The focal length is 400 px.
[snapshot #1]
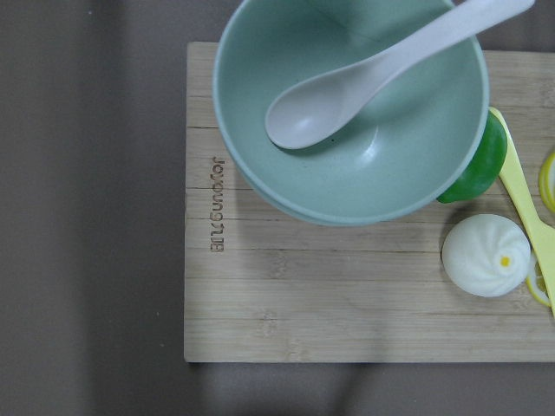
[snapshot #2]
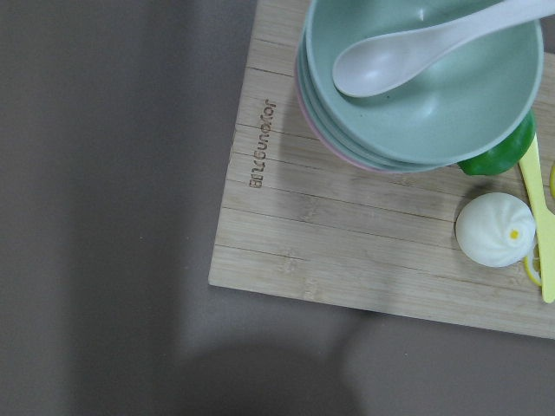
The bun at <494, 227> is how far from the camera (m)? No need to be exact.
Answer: It's roughly 0.31 m from the lens.
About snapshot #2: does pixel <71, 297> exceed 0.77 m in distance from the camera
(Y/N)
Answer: N
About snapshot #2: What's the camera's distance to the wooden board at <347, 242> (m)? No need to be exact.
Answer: The wooden board at <347, 242> sits about 0.33 m away.
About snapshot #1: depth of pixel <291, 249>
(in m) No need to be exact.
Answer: Somewhere near 0.30 m.
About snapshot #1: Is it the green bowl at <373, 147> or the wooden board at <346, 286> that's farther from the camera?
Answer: Looks like the wooden board.
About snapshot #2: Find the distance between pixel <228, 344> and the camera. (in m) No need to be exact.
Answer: Around 0.34 m.
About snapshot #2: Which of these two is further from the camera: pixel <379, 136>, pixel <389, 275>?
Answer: The farther one is pixel <389, 275>.
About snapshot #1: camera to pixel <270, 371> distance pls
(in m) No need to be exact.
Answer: Roughly 0.32 m from the viewpoint.
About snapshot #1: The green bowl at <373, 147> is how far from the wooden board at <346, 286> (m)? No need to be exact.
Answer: Roughly 0.11 m in a straight line.
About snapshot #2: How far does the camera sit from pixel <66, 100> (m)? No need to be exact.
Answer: Around 0.32 m.
